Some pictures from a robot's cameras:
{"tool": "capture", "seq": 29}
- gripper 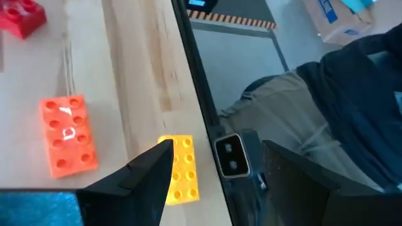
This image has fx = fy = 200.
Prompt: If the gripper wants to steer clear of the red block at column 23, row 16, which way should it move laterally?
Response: right

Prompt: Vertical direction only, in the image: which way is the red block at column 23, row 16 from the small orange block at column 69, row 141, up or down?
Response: up

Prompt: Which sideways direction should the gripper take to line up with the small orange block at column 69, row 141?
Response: left

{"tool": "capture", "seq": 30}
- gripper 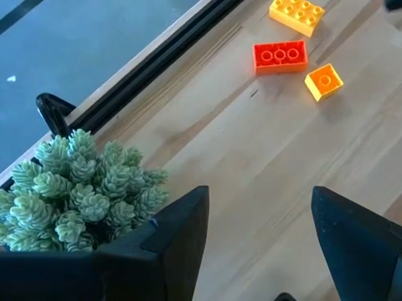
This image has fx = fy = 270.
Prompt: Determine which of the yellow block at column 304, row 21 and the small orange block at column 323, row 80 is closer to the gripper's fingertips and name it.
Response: the small orange block

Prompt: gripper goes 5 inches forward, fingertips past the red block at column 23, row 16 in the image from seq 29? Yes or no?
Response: yes

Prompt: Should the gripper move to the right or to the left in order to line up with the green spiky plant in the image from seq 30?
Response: left

